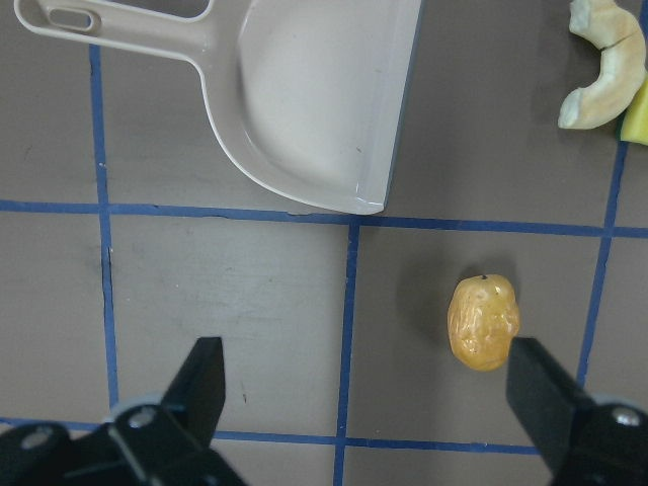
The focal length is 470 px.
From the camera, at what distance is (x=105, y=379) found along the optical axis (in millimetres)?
462

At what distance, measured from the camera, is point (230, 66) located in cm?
42.5

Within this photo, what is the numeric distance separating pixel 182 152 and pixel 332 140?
0.457 feet

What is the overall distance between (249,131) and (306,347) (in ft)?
0.701

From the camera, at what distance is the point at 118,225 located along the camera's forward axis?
0.443 m

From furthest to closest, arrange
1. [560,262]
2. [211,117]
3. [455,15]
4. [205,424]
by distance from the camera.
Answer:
1. [560,262]
2. [455,15]
3. [211,117]
4. [205,424]

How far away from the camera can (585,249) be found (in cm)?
44.6

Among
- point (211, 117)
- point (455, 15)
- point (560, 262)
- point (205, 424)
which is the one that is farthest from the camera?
point (560, 262)

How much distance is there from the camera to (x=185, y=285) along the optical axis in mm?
450

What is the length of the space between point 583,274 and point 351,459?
0.291 metres

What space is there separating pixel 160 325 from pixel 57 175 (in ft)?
0.558

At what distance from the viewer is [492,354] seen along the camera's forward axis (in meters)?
0.408

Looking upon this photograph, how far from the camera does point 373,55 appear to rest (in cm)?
42.3

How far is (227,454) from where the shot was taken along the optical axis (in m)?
0.472

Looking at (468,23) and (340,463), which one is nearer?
(468,23)

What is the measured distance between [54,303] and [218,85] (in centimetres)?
26.1

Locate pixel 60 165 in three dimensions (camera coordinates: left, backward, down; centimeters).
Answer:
(25.0, -43.5, -7.0)

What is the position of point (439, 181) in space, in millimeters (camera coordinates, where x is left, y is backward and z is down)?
(-104, -438, -55)

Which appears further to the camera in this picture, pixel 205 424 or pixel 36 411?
pixel 36 411

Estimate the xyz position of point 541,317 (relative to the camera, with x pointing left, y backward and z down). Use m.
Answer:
(-0.207, -0.455, 0.074)

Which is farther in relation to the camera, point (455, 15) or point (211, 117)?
point (455, 15)

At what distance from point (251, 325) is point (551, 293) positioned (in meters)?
0.291

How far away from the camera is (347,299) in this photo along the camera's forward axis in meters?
0.452
